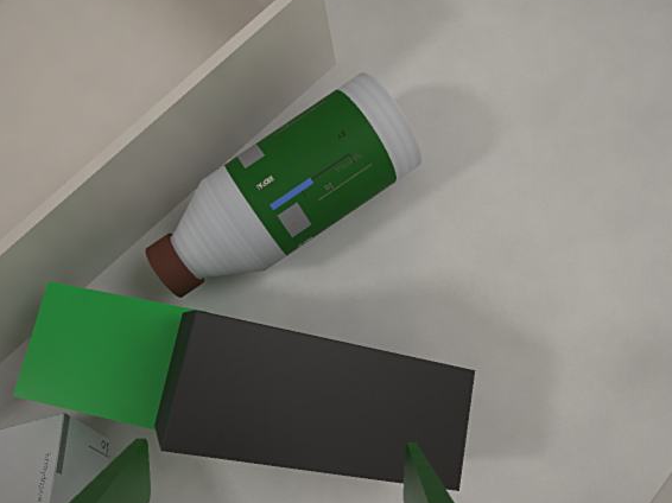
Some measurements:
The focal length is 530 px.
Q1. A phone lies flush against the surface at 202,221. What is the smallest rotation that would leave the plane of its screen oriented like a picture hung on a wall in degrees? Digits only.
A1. 62

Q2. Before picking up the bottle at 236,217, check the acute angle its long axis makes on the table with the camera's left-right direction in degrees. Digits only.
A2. 34

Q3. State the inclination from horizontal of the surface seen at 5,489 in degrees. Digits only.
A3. 24

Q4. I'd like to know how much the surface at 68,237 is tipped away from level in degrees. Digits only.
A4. 90

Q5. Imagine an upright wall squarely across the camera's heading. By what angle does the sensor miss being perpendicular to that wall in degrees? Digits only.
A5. 15

